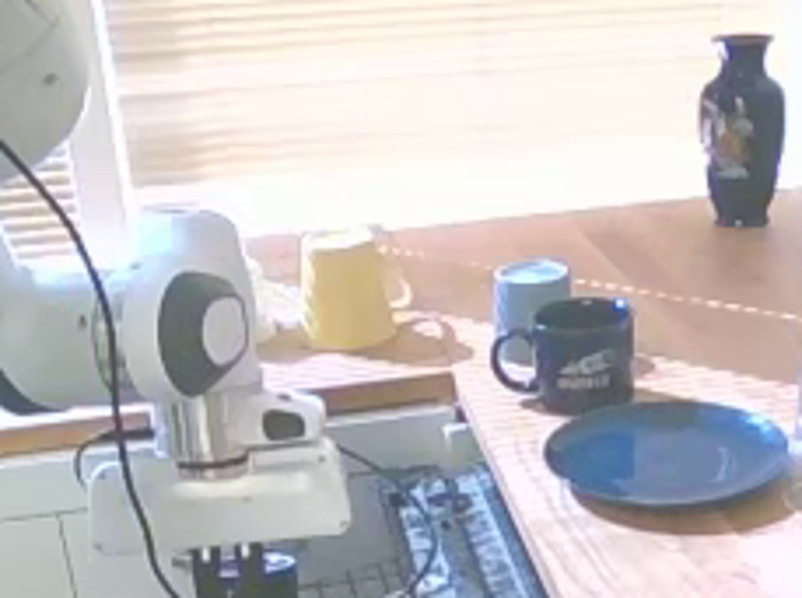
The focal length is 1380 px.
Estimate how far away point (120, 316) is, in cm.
90.4
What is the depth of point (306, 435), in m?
1.027
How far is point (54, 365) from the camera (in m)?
0.917
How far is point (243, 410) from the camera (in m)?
1.016
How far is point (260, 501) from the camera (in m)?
1.051
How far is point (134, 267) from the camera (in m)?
0.932
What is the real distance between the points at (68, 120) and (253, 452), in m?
0.335
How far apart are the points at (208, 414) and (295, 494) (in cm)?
9.4
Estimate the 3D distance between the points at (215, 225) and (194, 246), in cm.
3.1
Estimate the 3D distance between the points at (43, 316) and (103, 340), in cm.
4.6
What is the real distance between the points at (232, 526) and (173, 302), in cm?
21.6
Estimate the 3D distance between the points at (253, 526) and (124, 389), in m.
0.177
